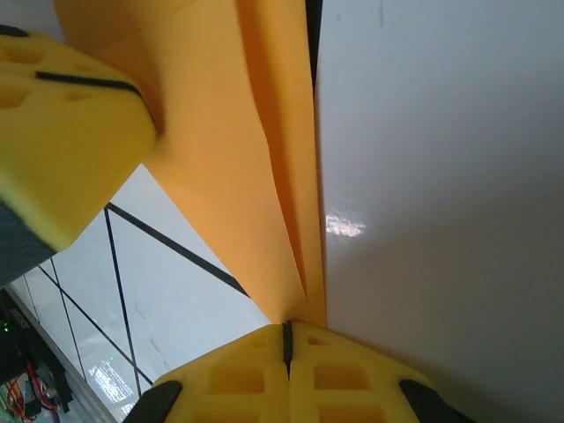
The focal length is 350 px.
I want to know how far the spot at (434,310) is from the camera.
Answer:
Around 6.5cm
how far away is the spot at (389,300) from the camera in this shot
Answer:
Around 7.1cm
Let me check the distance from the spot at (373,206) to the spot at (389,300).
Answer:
Around 2.0cm
